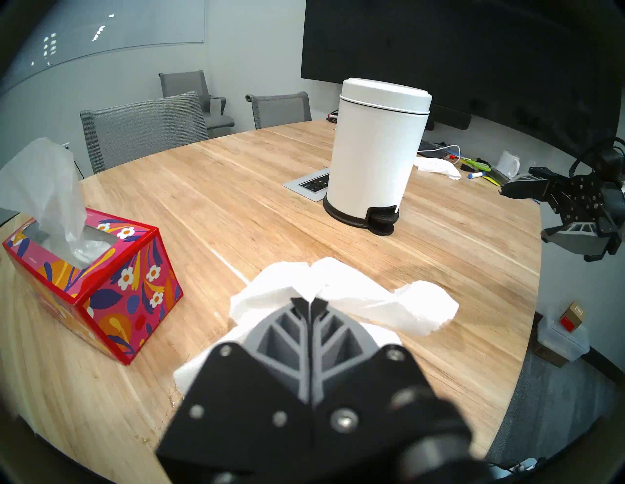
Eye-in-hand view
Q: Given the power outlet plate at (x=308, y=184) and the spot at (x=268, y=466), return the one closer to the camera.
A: the spot at (x=268, y=466)
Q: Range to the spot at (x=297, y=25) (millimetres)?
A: approximately 1359 millimetres
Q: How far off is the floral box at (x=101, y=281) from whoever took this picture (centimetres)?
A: approximately 19.2 centimetres
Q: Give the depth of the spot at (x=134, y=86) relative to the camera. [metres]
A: approximately 1.768 metres
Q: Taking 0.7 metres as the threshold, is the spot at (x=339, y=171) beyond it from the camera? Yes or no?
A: no
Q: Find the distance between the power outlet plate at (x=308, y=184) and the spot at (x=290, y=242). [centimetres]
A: approximately 25.9 centimetres
